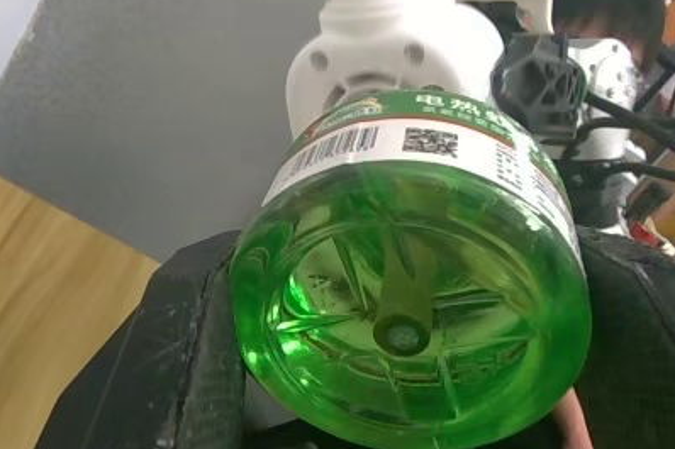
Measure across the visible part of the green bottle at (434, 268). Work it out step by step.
Physical size ≈ 4.4 cm
Opposite edges: (235, 301), (575, 245)
Apparent size = sqrt((575 - 235)^2 + (301 - 245)^2) = 345 px
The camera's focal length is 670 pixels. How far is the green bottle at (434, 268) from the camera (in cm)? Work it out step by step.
Distance = focal length * physical size / apparent size = 670 * 4.4 / 345 = 8.5 cm
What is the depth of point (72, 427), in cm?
6.1
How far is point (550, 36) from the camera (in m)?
0.234
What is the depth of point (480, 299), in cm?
8.6
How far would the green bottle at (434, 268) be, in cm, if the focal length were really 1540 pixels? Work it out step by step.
Distance = focal length * physical size / apparent size = 1540 * 4.4 / 345 = 19.6 cm
